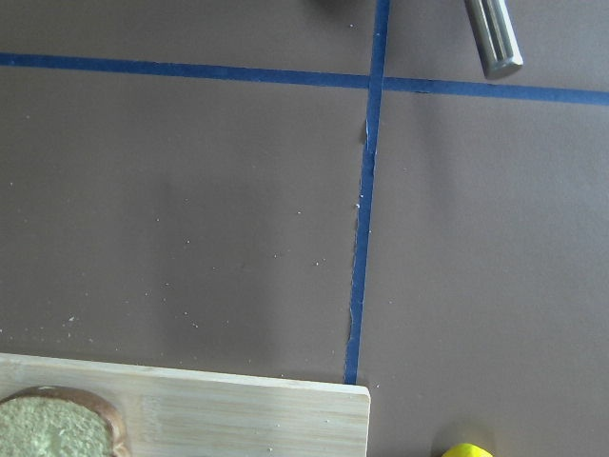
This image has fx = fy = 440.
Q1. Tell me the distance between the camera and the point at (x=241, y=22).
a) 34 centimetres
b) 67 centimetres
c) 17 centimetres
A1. a) 34 centimetres

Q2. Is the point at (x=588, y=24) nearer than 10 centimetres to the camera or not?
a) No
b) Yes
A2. a) No

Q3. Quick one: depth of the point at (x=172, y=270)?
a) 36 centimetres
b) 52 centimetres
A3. a) 36 centimetres

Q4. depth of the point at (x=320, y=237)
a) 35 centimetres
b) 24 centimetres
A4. a) 35 centimetres

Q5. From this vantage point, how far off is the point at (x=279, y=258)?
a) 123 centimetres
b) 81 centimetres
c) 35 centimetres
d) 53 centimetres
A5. c) 35 centimetres

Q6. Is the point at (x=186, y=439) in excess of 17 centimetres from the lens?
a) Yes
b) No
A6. a) Yes

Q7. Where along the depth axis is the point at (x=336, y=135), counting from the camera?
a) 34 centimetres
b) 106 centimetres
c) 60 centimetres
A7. a) 34 centimetres

